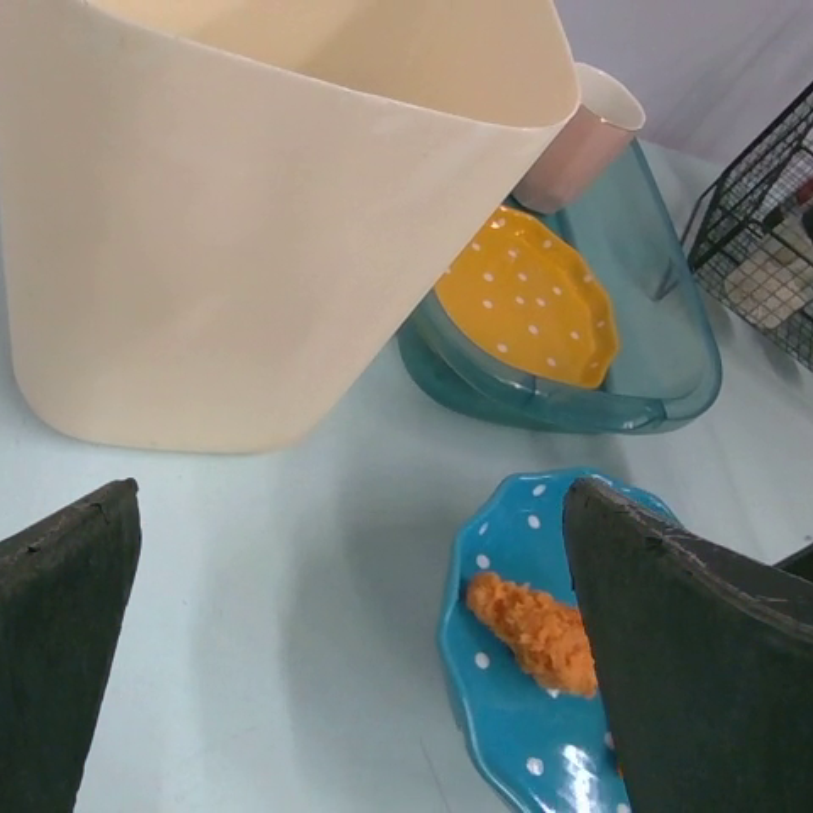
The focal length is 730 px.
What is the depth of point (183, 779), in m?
0.336
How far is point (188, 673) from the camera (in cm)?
36.1
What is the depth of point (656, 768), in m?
0.104
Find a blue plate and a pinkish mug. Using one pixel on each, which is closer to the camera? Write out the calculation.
Blue plate: at (539, 741), depth ≈ 31.8 cm
Pinkish mug: at (603, 126), depth ≈ 58.8 cm
Comparison: 31.8 < 58.8
Closer to the camera: blue plate
